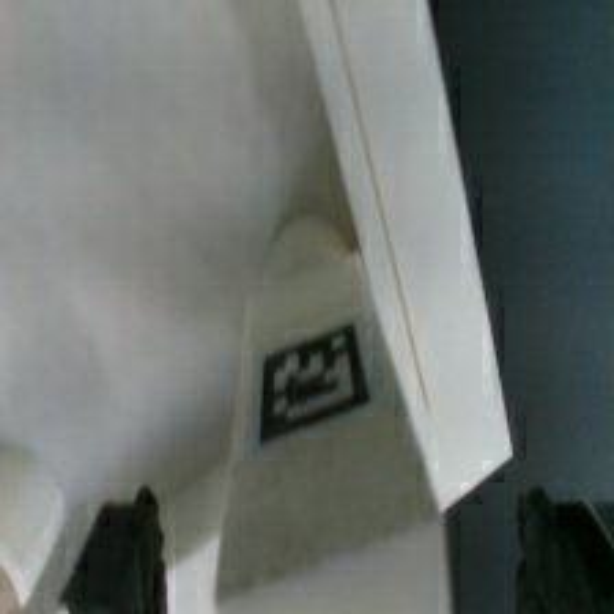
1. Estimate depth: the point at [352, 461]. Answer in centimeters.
6.9 cm
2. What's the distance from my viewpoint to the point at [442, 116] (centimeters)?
11.2 cm
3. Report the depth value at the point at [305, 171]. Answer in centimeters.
13.9 cm
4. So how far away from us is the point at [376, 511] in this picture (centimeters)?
6.2 cm
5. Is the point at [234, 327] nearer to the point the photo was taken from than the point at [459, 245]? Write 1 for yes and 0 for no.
0
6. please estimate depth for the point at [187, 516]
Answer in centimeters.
14.9 cm
